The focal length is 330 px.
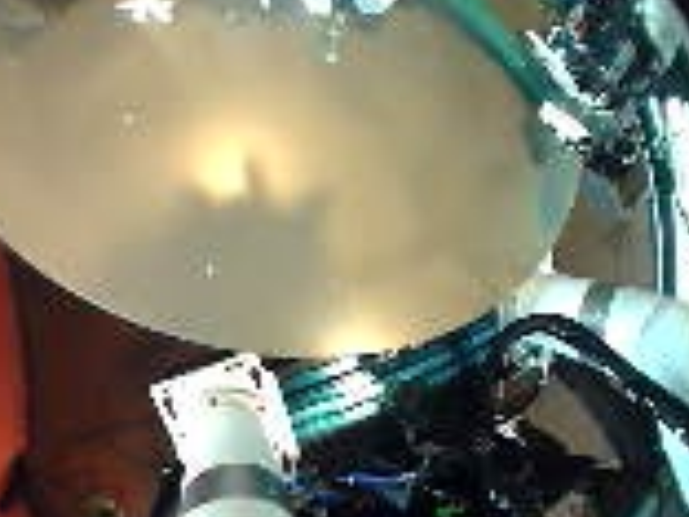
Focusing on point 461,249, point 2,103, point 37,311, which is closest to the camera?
point 2,103

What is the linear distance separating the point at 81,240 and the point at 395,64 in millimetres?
339

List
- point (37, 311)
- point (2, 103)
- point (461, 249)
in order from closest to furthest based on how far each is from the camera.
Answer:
point (2, 103), point (461, 249), point (37, 311)

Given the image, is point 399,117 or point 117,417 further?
point 117,417

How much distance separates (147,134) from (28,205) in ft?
0.415

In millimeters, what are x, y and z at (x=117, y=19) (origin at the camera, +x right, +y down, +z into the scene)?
(-170, -231, 219)

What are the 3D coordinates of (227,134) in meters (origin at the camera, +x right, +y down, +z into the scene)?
(-0.089, -0.106, 0.264)

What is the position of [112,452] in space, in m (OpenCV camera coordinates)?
(-0.718, 0.683, 0.809)

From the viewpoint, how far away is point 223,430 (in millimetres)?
270

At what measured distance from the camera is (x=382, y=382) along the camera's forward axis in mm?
421

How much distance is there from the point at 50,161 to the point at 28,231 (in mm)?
69

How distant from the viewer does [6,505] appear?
528 mm

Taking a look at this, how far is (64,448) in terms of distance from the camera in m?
0.732

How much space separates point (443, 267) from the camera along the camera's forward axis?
13.83 inches

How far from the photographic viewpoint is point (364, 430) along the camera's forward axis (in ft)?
1.364

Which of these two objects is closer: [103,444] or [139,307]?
[139,307]

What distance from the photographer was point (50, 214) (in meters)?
0.202

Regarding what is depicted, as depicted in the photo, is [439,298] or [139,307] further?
[439,298]

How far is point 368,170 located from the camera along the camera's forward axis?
31.4cm

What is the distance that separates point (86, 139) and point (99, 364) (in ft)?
2.971

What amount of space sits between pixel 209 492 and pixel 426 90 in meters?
0.400

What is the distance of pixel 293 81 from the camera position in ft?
0.935

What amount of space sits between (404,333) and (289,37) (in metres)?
0.290
